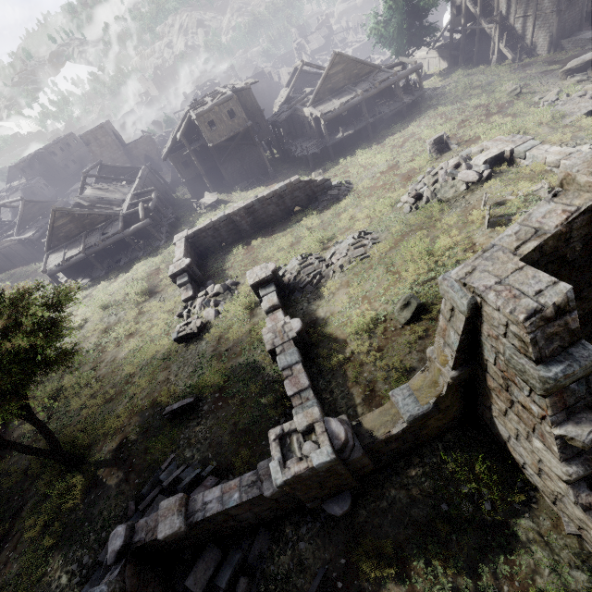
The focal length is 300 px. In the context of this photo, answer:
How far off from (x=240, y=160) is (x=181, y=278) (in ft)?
72.4

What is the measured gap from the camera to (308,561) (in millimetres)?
7129

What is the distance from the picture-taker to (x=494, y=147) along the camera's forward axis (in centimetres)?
1516

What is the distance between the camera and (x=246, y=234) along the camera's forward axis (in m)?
23.7

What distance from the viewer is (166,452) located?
10812 millimetres

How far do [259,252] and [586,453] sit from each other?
61.8 feet

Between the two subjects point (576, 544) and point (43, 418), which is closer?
point (576, 544)

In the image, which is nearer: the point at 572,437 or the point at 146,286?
the point at 572,437

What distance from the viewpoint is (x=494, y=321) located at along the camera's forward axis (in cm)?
447

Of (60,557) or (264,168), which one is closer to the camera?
(60,557)

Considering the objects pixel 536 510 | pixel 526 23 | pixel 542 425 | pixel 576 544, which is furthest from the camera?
pixel 526 23

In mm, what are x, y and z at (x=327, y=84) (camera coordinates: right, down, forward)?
(3211, -21266, 29781)

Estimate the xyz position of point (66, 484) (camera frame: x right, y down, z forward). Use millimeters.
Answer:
(-8676, 7105, 11172)

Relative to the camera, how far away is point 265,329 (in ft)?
40.0

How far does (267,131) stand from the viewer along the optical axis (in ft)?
115

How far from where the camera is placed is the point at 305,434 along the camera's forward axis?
22.3ft

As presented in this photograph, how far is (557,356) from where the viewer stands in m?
4.06

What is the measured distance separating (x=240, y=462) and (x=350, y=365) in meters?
4.89

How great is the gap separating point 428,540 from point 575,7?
45539mm

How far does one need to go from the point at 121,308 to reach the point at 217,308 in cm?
867

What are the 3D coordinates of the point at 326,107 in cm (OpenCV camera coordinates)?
(298, -1866, 2934)

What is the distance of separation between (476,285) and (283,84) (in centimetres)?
7094

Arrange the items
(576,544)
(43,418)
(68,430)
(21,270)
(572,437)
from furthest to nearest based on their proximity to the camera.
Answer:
(21,270) > (43,418) > (68,430) > (576,544) > (572,437)
